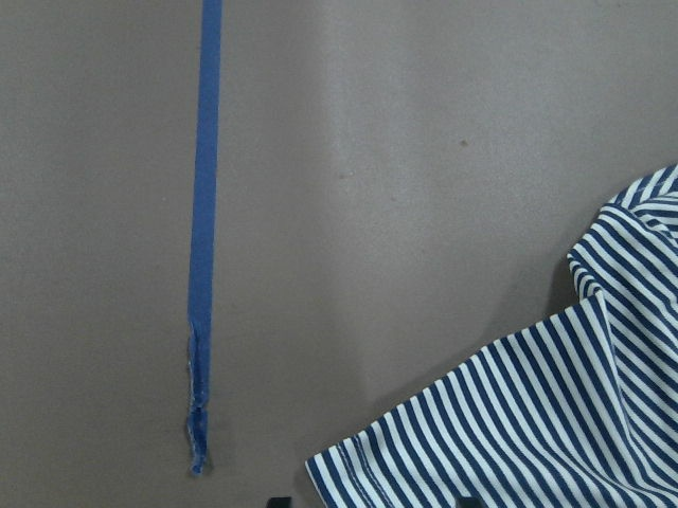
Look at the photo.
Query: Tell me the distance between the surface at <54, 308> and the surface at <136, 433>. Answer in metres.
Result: about 0.063 m
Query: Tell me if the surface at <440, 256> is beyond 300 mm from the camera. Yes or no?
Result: no
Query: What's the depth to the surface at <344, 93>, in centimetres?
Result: about 23.9 cm
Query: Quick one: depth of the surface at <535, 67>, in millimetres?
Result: about 250 mm
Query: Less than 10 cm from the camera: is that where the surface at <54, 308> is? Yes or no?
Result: no
